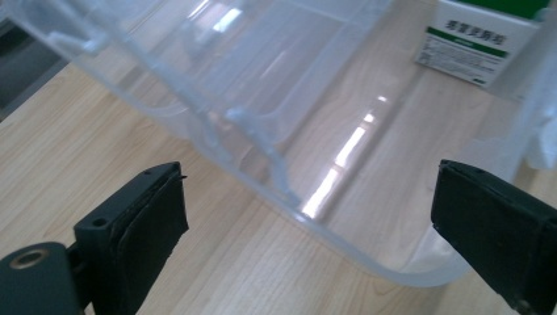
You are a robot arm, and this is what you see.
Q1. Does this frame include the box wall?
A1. yes

